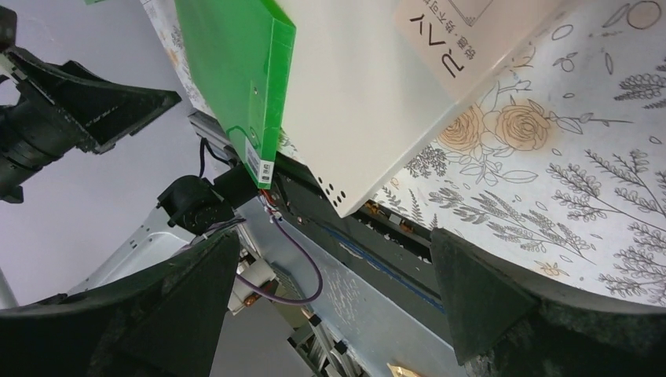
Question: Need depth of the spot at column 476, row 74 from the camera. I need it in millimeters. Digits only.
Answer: 156

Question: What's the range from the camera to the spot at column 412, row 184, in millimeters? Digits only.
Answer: 271

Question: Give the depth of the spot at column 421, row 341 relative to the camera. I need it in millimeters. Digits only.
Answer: 428

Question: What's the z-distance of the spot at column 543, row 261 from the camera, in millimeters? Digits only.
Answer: 212

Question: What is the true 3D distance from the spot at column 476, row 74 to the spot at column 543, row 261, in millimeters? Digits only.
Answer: 130

